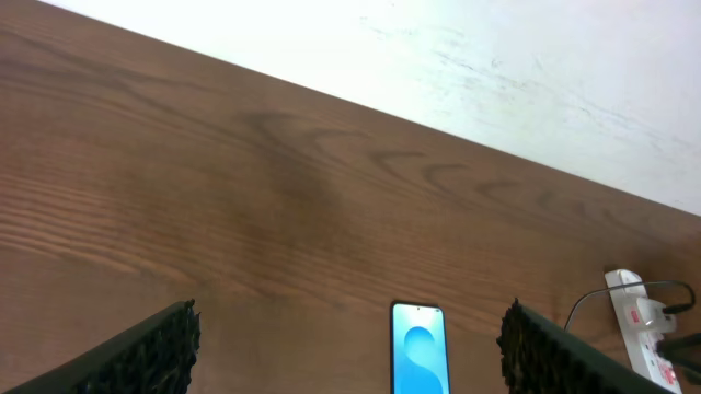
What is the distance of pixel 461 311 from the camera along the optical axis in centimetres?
49.6

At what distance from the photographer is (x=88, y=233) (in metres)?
0.385

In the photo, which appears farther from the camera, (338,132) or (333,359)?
(338,132)

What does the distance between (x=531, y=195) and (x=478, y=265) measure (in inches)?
8.40

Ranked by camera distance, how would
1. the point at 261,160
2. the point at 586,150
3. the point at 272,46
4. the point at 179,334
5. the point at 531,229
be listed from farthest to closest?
the point at 586,150 > the point at 531,229 > the point at 272,46 > the point at 261,160 > the point at 179,334

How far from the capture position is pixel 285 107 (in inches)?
22.07

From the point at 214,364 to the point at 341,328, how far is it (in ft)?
0.475

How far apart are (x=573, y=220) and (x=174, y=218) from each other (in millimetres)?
675

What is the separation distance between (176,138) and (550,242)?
0.619 metres

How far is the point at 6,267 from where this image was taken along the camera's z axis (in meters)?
0.347

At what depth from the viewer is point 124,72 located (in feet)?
1.621

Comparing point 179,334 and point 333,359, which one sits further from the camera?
point 333,359

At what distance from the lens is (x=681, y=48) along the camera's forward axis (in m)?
0.484

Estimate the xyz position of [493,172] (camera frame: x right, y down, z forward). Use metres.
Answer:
(0.258, -0.046, 0.655)

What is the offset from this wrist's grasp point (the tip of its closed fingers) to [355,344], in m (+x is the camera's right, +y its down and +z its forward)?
(0.003, 0.142, 0.331)

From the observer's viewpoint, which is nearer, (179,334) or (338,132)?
(179,334)

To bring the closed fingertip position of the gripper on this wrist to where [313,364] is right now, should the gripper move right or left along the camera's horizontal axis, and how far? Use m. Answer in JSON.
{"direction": "left", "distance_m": 0.044}

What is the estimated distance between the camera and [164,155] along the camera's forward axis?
0.456m

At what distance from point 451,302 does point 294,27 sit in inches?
17.70

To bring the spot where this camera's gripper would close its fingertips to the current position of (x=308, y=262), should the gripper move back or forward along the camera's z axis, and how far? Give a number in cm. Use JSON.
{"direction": "forward", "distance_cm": 36.0}

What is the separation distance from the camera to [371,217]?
519 mm

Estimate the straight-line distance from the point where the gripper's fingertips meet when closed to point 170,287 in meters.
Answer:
0.360

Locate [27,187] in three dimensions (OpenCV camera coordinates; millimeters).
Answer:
(-358, -11, 387)

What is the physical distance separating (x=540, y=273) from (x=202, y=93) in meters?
0.600

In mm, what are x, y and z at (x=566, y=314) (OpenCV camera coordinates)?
(336, 185, 556)

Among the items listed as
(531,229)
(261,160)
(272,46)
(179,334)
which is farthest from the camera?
(531,229)

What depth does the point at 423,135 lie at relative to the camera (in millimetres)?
638
